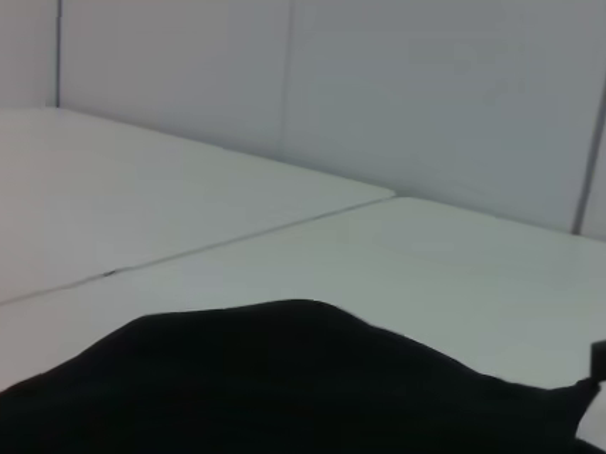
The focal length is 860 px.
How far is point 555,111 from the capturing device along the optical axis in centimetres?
87.9

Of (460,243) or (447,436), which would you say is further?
(460,243)

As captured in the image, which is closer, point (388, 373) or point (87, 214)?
point (388, 373)

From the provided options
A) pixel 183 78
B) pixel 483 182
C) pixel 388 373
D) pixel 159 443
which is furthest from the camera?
pixel 183 78

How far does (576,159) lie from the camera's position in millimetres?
876

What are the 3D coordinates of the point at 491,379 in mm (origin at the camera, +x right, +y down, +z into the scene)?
(106, 86, 482)

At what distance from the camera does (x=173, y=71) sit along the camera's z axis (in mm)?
1118

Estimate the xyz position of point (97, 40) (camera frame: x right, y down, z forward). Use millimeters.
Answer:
(-273, -247, 1169)

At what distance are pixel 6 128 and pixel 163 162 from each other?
0.214 metres

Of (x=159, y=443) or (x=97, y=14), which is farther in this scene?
(x=97, y=14)

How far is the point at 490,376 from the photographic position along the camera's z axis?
0.487 metres

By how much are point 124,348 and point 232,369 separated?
58mm

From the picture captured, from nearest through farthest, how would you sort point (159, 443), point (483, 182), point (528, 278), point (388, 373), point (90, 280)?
point (159, 443) → point (388, 373) → point (90, 280) → point (528, 278) → point (483, 182)

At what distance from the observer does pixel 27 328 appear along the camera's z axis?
1.634ft

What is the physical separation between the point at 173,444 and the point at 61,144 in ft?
2.260

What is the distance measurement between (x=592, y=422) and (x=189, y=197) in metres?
0.480

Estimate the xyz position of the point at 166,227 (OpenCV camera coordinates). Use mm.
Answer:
(-116, 1, 736)

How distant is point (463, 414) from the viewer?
428mm

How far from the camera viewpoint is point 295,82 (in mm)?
1029

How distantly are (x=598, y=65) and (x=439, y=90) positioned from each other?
165 millimetres

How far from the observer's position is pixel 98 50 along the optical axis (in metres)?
1.171

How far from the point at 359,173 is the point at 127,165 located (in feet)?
0.869

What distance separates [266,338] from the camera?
0.487 meters
